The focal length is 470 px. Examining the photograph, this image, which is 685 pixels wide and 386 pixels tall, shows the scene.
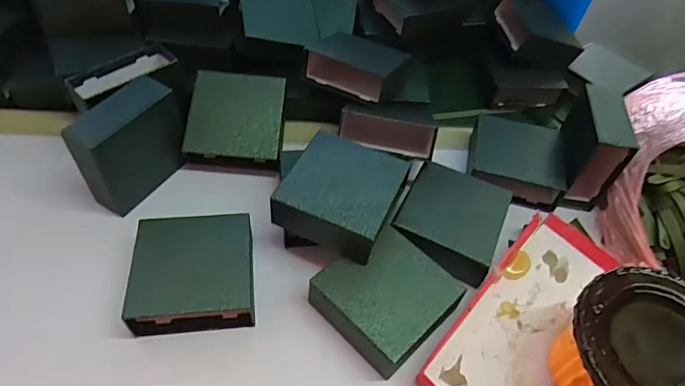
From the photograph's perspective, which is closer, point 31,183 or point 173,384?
point 173,384

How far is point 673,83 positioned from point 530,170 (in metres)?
0.222

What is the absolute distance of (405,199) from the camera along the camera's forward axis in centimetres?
43.5

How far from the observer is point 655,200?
1.471 feet

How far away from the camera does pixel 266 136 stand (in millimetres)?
460

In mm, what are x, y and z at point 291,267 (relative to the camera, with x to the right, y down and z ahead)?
(-45, 66, 416)

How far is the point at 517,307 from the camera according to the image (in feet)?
1.296

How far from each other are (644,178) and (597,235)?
0.224 feet

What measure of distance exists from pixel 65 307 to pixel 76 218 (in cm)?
9.0

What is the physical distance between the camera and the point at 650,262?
0.421 metres

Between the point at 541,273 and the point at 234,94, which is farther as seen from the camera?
the point at 234,94

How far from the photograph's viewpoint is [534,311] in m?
0.395

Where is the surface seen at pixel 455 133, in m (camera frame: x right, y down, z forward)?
(0.132, -0.069, 0.545)

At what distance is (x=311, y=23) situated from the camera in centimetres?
53.6

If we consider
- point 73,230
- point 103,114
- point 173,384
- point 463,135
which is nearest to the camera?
point 173,384

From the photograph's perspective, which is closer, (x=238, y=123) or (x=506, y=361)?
(x=506, y=361)

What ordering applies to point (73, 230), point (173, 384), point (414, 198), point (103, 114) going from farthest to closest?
point (73, 230)
point (414, 198)
point (103, 114)
point (173, 384)

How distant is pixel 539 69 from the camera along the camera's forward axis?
582mm

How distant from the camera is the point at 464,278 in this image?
40.9 cm

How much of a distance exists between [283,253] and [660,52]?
68.0 centimetres

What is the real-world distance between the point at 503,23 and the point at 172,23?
0.399 meters

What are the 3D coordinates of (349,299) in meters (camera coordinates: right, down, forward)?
(0.005, 0.083, 0.364)

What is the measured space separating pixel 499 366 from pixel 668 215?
0.227 meters
